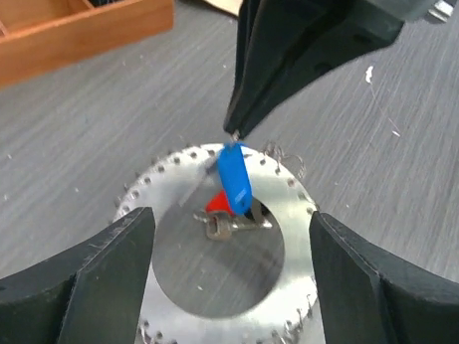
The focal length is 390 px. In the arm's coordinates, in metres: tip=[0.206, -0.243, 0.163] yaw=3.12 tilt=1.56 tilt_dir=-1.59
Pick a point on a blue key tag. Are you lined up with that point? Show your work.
Blue key tag: at (232, 170)
Spot straight below the gripper: (218, 329)
Offset right in the image ≈ 0.003 m
Offset up in the image ≈ 0.061 m
Image right, in the arm's axes = (cos(yaw), sin(yaw)) = (cos(3.12), sin(3.12)) = (-1.000, 0.022)
Image up, in the arm's axes = (-sin(yaw), cos(yaw)) = (-0.022, -1.000)
Move = offset right × image right + offset up × image up = 0.003 × (-1.000, 0.022) + 0.061 × (-0.022, -1.000) = (-0.004, -0.061) m
Goal = tip + move = (0.206, -0.243) + (-0.004, -0.061) = (0.202, -0.304) m
Length of the move = √((-0.004)² + (-0.061)²) = 0.061 m
Lined up (within 0.02 m)? 0.061 ≥ 0.02, so no
